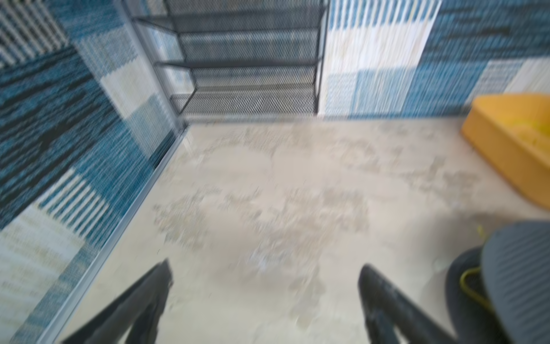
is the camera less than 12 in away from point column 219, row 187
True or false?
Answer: false
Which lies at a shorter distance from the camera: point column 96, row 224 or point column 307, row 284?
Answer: point column 307, row 284
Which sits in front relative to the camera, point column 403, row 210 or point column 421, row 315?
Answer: point column 421, row 315
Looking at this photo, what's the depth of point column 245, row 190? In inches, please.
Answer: 15.1 in
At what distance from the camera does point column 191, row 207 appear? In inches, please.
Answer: 14.5 in
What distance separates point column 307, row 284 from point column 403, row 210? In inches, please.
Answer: 7.8 in
